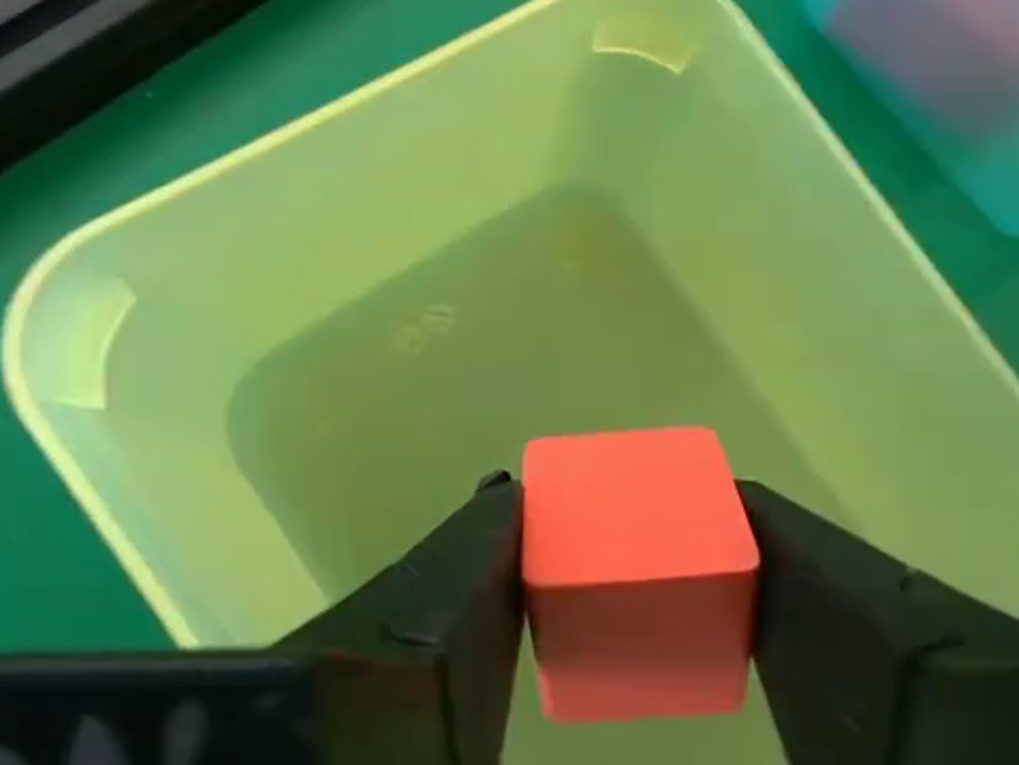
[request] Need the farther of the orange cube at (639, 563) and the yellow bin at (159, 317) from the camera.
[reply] The yellow bin
